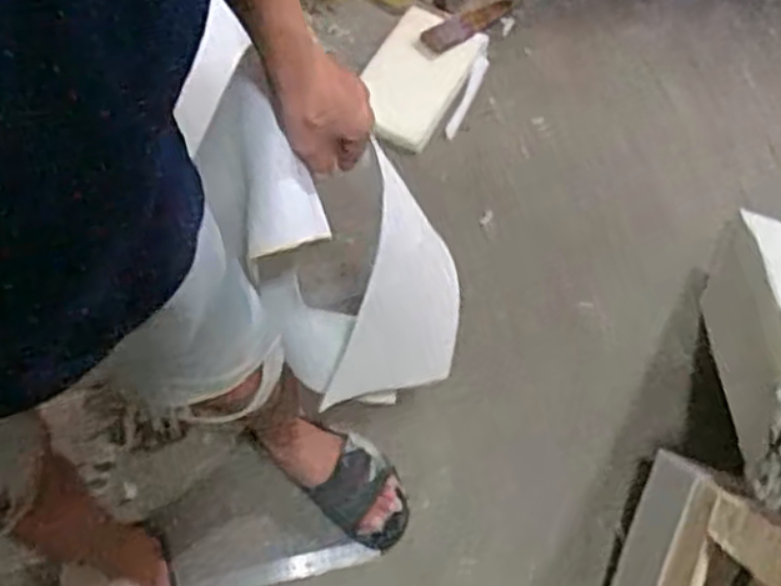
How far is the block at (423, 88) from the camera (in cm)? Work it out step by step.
Endpoints: (477, 34), (405, 150)
True size ≈ 25.9 cm
Size in pixels = sqrt((477 - 405)^2 + (150 - 34)^2) = 137 px
Focal length ≈ 900 px
Depth = focal length * true size / size in pixels = 900 * 25.9 / 137 = 170.1 cm
